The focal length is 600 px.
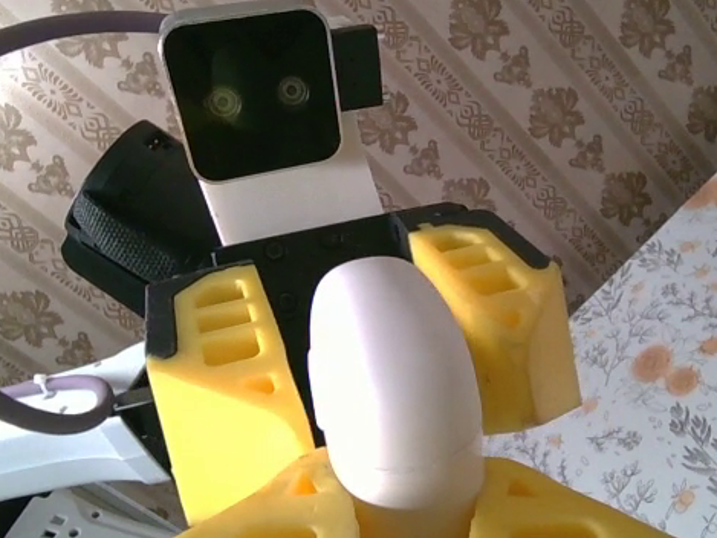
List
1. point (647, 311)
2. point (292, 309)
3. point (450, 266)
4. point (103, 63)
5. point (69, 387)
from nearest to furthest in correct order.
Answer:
point (450, 266)
point (292, 309)
point (69, 387)
point (647, 311)
point (103, 63)

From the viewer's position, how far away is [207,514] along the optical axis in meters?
0.114

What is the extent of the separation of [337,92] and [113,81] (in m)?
0.521

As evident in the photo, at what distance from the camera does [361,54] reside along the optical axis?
0.170 m

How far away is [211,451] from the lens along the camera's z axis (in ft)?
0.361

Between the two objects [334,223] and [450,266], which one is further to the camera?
[334,223]

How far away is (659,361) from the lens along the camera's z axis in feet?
1.666

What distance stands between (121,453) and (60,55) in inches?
17.79

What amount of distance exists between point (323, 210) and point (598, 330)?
0.500 metres

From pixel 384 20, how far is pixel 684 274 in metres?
0.397

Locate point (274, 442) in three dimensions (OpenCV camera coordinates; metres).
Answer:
(-0.014, 0.030, 0.104)

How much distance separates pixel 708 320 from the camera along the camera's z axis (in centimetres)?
49.6

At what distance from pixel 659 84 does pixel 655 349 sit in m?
0.330

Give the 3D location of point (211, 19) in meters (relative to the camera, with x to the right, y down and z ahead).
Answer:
(-0.035, -0.060, 0.145)

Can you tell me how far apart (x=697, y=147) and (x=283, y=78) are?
0.692 m

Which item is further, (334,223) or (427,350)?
(334,223)

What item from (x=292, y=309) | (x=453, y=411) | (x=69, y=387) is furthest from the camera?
(x=69, y=387)

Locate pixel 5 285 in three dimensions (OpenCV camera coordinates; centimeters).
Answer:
(-37.6, 1.7, 66.5)

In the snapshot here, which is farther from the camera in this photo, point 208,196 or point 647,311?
point 647,311

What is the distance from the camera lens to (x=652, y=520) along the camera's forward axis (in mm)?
415

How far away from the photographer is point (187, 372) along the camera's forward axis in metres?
0.111

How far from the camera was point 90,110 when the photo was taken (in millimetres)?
621

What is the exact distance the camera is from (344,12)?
2.016 ft
